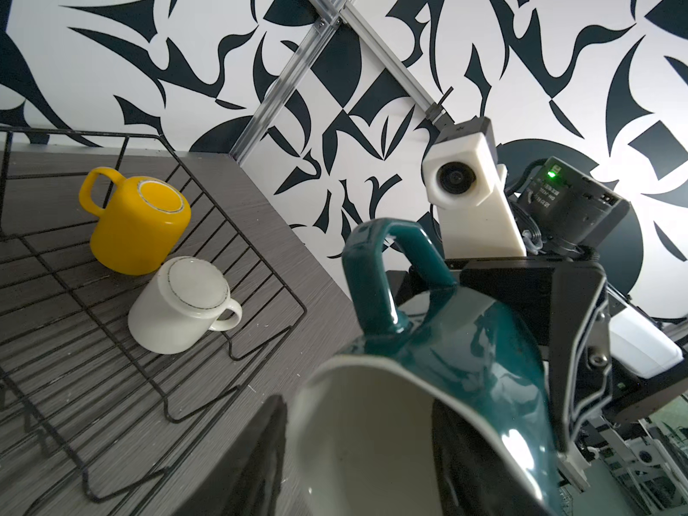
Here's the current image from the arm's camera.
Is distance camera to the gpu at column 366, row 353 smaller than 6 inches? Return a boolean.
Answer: Not in view.
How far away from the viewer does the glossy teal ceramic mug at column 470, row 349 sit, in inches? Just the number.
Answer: 3.5
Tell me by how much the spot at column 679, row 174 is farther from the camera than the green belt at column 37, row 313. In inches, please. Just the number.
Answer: Not in the image.
